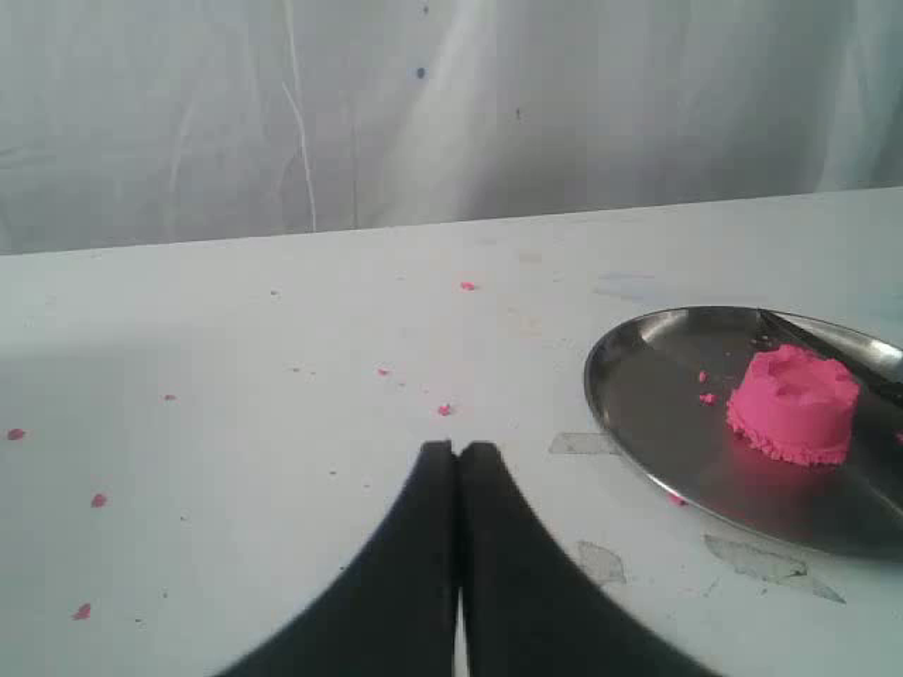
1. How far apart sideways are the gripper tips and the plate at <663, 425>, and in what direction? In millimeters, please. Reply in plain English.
Lining my fingers up with the plate at <663, 425> takes a sideways move of 126 millimeters right.
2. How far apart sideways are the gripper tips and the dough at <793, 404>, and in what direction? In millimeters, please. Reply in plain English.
Lining my fingers up with the dough at <793, 404> takes a sideways move of 193 millimeters right.
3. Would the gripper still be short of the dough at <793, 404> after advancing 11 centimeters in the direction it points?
yes
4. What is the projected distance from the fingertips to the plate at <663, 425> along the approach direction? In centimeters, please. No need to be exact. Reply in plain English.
Along the tool axis, the plate at <663, 425> sits beyond the tool tip by 26 centimeters.
